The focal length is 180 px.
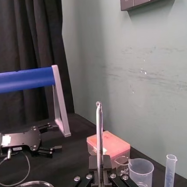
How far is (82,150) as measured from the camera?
58.9 centimetres

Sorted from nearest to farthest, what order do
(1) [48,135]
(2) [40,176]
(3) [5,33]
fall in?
(2) [40,176] → (1) [48,135] → (3) [5,33]

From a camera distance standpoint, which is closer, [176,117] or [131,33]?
[176,117]

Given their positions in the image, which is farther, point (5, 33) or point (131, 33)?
point (5, 33)

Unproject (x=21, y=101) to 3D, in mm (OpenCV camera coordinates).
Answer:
(-494, 54, 1188)

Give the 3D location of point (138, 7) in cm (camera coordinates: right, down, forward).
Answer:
(19.7, -37.4, 76.7)

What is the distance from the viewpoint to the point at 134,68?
2.866 ft

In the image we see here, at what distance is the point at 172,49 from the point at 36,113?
892 mm

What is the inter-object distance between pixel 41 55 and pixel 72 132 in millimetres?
495

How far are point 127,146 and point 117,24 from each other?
0.651 m

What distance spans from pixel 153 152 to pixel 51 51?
2.513ft

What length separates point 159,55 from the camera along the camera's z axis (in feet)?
2.424

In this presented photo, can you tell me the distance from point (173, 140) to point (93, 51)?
71.1 centimetres

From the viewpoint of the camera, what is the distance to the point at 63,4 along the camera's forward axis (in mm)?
1390

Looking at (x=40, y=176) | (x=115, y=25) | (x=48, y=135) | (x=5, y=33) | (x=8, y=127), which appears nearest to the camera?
(x=40, y=176)

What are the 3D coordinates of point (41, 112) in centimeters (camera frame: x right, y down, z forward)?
(-35.7, 13.4, 119.4)

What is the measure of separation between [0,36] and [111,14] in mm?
742

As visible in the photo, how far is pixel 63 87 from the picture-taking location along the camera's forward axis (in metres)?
1.046

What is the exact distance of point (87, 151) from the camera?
1.898ft

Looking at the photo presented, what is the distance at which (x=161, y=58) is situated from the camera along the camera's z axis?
0.730 meters

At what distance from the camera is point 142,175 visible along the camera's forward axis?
369mm

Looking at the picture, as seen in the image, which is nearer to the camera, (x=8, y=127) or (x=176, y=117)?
(x=176, y=117)

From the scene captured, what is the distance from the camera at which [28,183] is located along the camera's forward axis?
297 millimetres
